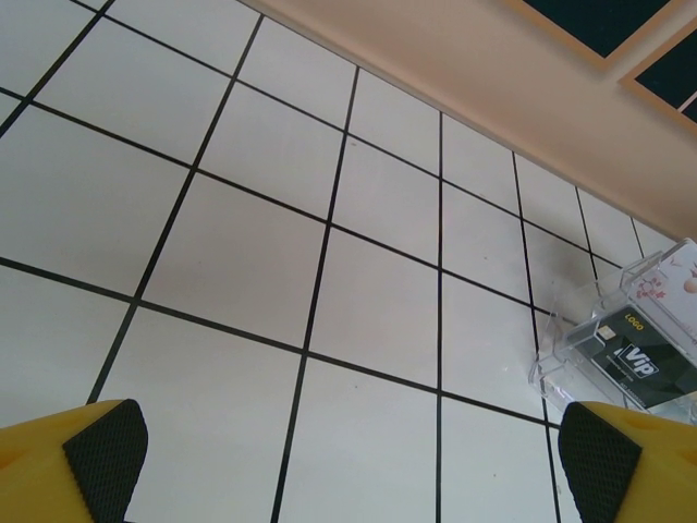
closest between the surface at (133, 202) and the surface at (94, 34): The surface at (133, 202).
closest between the surface at (522, 282) and the surface at (315, 420): The surface at (315, 420).
closest between the surface at (83, 117) and the surface at (50, 402): The surface at (50, 402).
camera range to the surface at (188, 53): 33 cm.
est. distance the surface at (83, 117) to the surface at (315, 420): 23 cm.
est. distance the surface at (94, 34) to the surface at (133, 202): 14 cm.
